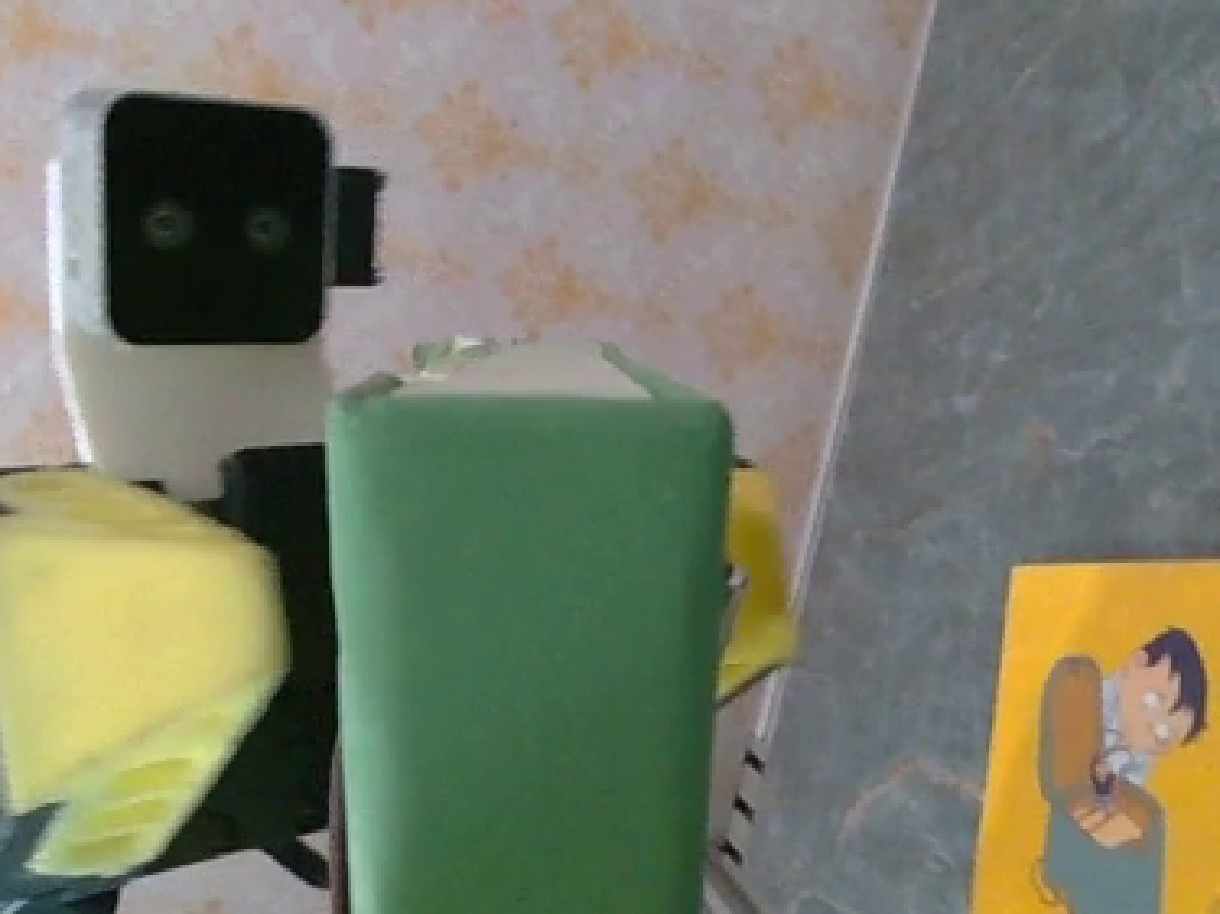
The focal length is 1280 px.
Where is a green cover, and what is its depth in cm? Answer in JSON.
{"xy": [525, 544], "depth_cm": 5.2}
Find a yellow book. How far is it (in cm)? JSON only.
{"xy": [1163, 707], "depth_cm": 41.0}
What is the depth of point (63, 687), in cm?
14.3
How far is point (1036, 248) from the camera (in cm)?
54.1
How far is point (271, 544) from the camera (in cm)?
22.2
